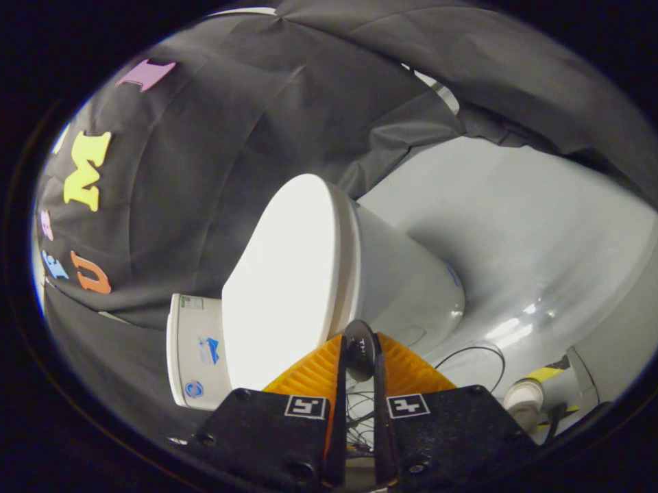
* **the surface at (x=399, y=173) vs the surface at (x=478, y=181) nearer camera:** the surface at (x=478, y=181)
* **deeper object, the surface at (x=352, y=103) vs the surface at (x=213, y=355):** the surface at (x=352, y=103)
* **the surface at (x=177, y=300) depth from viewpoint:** 19.0 inches
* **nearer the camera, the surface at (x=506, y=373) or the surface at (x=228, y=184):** the surface at (x=506, y=373)
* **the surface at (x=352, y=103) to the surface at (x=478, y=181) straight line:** 20.5 inches
